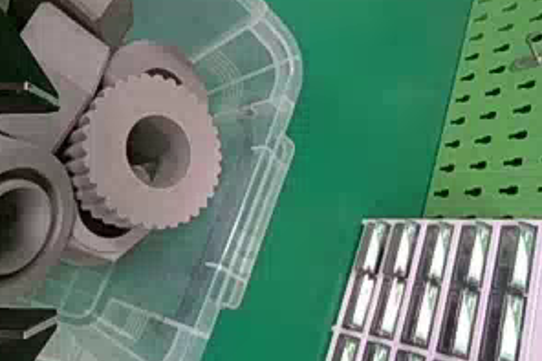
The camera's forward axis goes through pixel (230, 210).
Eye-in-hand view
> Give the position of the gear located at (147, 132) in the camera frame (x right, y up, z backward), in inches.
(-2.5, 2.3, -11.8)
